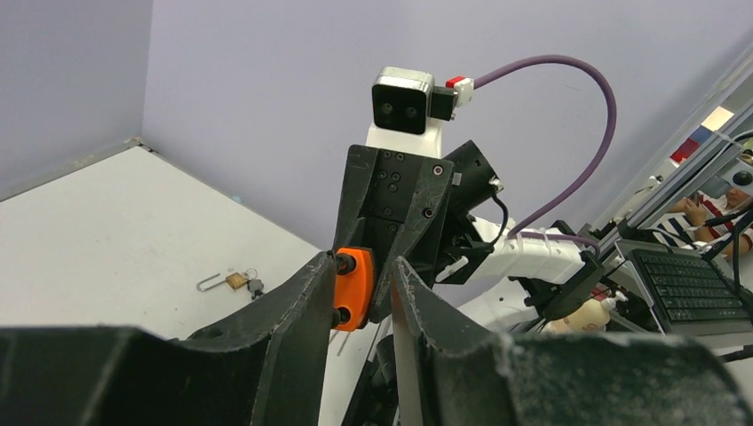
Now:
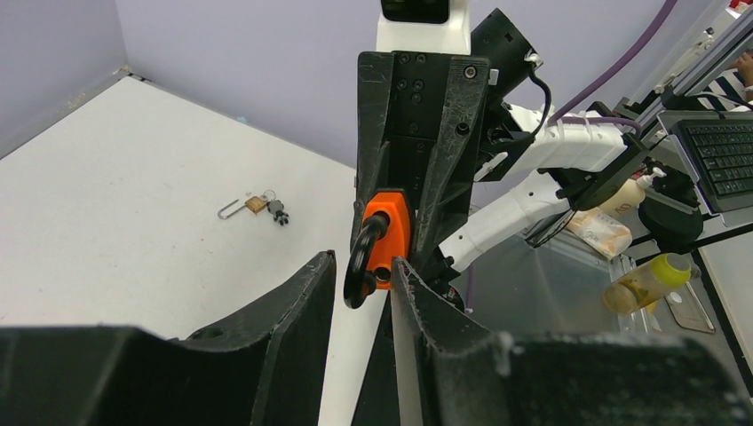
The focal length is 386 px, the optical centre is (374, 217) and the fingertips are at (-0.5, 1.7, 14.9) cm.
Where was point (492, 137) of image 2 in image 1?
[455, 243]
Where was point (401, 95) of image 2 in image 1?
[381, 183]
